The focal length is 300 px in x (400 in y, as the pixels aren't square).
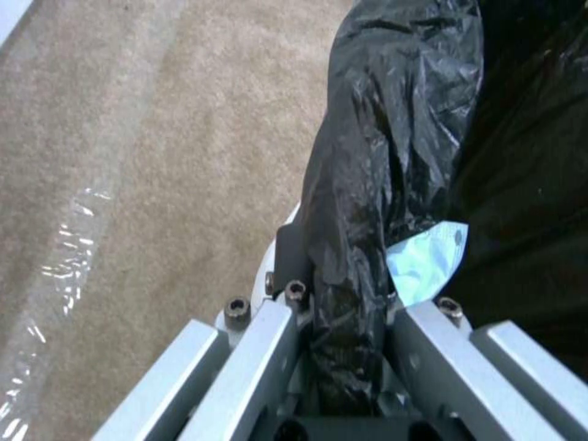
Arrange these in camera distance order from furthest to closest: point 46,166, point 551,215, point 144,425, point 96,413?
point 46,166
point 96,413
point 551,215
point 144,425

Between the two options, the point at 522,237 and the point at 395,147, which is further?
the point at 522,237

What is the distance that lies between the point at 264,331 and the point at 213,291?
0.347 metres

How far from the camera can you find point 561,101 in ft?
0.540

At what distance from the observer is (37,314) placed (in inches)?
13.33

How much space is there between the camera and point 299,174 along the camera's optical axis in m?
0.542

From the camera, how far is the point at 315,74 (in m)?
0.671

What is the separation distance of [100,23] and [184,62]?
150 millimetres

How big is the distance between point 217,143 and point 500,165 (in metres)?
0.419

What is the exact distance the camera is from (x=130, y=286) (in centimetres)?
38.0

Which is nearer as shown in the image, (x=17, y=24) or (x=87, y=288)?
(x=87, y=288)

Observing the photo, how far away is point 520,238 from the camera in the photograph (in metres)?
0.197

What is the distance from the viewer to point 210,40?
0.605 m

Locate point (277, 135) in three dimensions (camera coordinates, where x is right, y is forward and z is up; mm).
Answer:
(-31, 561, 121)

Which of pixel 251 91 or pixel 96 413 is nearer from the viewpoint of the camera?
pixel 96 413

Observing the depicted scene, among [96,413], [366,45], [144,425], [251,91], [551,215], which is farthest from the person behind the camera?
[251,91]

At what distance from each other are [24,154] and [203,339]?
0.476 m

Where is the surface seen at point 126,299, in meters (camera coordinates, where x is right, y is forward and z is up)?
(-0.210, 0.373, -0.073)

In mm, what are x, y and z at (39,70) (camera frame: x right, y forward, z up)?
(-394, 459, 176)

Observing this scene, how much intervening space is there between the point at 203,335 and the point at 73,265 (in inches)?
14.89

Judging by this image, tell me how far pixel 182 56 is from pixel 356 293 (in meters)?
0.583

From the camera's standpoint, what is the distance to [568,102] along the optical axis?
0.163 meters

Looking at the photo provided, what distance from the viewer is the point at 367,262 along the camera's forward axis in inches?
3.63
